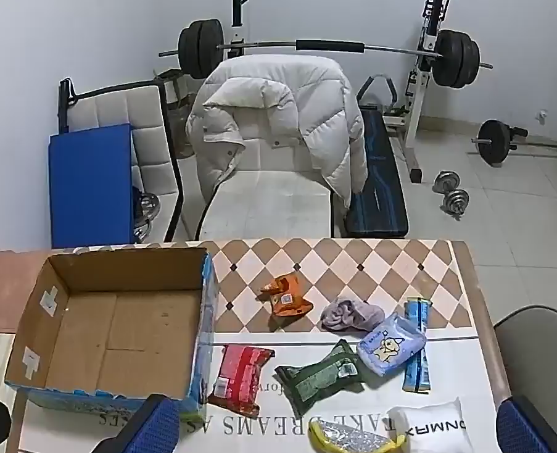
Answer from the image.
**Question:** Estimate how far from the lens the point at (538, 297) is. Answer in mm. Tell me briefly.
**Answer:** The range from the camera to the point at (538, 297) is 1482 millimeters.

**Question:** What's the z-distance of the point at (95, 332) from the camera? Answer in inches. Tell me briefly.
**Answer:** The camera is separated from the point at (95, 332) by 25.4 inches.

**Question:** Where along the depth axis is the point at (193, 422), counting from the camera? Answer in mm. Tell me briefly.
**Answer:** Seen from the camera, the point at (193, 422) lies at a depth of 529 millimeters.

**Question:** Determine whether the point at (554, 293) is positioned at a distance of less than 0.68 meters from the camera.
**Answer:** no

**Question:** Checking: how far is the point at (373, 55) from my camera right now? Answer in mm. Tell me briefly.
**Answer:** The point at (373, 55) sits 2152 millimeters from the camera.

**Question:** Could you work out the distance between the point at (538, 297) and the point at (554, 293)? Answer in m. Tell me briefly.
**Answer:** Taking depth into account, the point at (538, 297) and the point at (554, 293) are 0.116 meters apart.

